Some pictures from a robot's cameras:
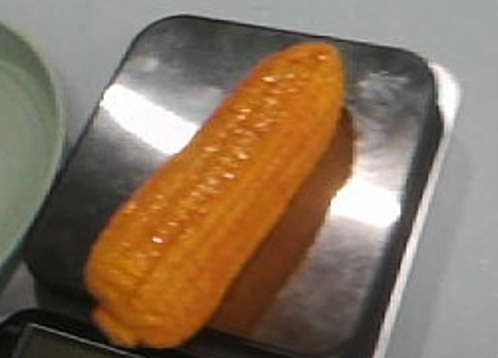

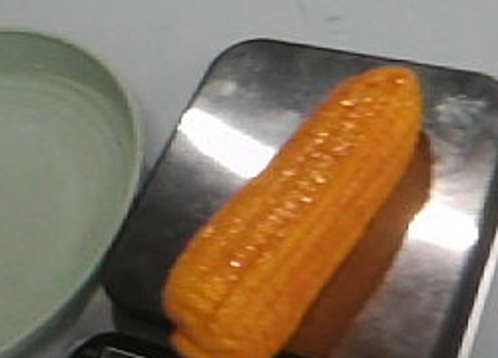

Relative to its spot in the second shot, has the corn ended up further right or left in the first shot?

left

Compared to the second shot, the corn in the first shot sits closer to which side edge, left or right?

left

